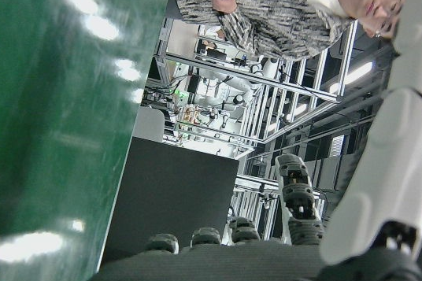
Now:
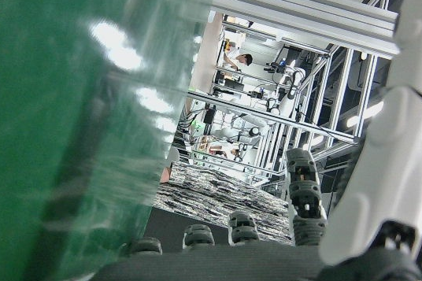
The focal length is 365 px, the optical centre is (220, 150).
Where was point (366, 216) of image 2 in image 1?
moved
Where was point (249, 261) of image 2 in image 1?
on the gripper
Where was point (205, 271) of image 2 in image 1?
on the gripper
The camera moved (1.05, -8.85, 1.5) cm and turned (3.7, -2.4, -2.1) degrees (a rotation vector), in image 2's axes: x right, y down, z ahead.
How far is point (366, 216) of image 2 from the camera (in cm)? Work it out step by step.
In image 1: it moved, so can't triangulate
Estimated depth ~ 8.3 cm
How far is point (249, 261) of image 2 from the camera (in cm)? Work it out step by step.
In image 1: it moves with the camera, so can't triangulate
Estimated depth ~ 10.7 cm
